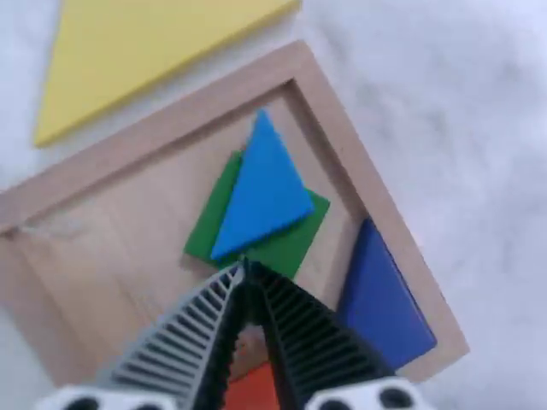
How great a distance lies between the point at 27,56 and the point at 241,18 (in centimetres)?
6.8

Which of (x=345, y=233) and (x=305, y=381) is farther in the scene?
(x=345, y=233)

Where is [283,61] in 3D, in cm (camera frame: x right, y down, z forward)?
(0.3, -4.6, 12.4)

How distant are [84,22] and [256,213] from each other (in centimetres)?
7.7

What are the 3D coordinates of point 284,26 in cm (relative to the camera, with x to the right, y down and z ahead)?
(0.4, -6.0, 13.1)

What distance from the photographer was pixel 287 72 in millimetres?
124

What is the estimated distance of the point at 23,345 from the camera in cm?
12.3

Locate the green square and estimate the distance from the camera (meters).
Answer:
[295, 243], 0.126 meters

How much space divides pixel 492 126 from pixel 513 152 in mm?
12

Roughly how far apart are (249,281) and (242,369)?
0.114 feet

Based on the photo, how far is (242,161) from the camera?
0.406ft

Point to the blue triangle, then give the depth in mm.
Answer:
(266,189), 121 mm

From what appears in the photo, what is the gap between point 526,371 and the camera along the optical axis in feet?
0.471

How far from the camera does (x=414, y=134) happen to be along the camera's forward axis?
13.7cm

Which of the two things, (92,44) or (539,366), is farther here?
(539,366)

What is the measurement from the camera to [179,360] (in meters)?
0.085

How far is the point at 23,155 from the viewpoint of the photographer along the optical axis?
122mm

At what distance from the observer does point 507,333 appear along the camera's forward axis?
142 millimetres
